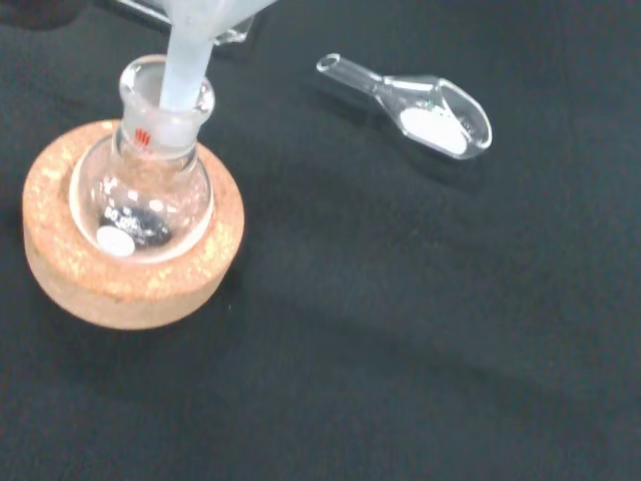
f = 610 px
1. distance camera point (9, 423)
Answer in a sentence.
From the look of it, point (9, 423) is 203 millimeters from the camera.
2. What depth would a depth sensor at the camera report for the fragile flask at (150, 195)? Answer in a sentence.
The fragile flask at (150, 195) appears at a camera distance of 209 millimeters.
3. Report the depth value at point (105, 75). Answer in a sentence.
Along the camera's viewing axis, point (105, 75) is 286 millimeters out.
